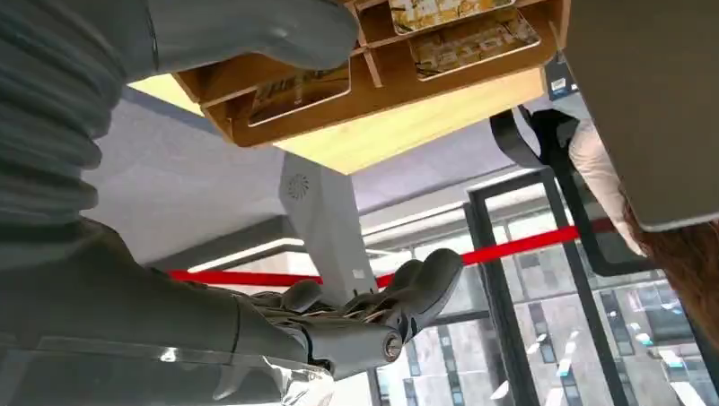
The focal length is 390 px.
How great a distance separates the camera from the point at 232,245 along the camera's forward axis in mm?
3242

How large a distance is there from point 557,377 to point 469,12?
3325 mm

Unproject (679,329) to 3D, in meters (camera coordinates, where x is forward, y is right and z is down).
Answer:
(2.518, 2.099, 0.833)

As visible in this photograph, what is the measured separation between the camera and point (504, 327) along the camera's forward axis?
3.000 metres

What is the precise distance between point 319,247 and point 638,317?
254.9 cm

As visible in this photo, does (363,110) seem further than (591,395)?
No

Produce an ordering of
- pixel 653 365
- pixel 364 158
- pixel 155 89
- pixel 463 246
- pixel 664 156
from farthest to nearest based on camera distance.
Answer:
pixel 463 246 → pixel 653 365 → pixel 364 158 → pixel 155 89 → pixel 664 156

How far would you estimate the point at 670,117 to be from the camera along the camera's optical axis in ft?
0.648

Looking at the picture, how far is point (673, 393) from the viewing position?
2.475 m

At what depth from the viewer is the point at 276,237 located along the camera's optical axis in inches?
120.72

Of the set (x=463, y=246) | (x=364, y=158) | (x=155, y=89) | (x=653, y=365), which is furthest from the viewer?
(x=463, y=246)

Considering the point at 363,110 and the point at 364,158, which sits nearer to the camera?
the point at 363,110

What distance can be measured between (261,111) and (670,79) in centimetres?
21.6

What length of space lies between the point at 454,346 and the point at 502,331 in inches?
19.35

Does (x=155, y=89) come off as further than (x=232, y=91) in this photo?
Yes

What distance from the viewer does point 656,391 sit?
2.517m

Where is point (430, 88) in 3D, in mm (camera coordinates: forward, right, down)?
(214, 39, -63)

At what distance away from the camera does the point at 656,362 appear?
2547mm

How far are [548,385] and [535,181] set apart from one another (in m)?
1.554

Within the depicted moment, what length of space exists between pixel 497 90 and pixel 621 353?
295.2 cm

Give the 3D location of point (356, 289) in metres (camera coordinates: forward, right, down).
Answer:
(1.239, -0.009, 0.275)

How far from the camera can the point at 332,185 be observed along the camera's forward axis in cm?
135.8

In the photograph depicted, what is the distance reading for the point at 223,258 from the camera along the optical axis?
326.3 cm
